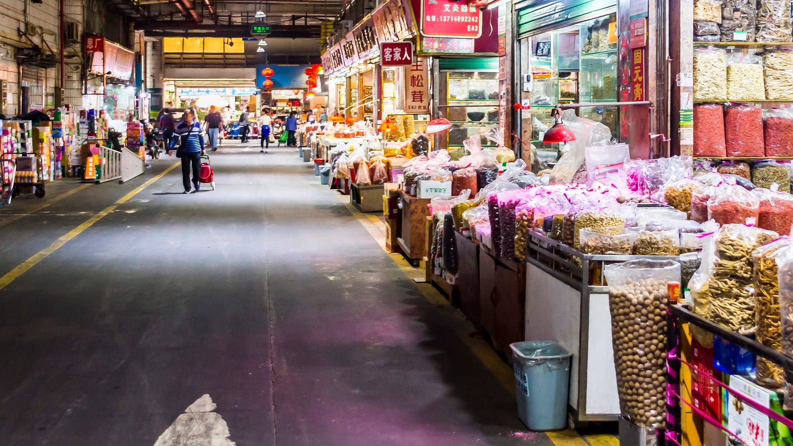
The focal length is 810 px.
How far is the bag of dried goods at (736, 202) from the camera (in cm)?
463.7
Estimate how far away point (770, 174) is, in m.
7.141
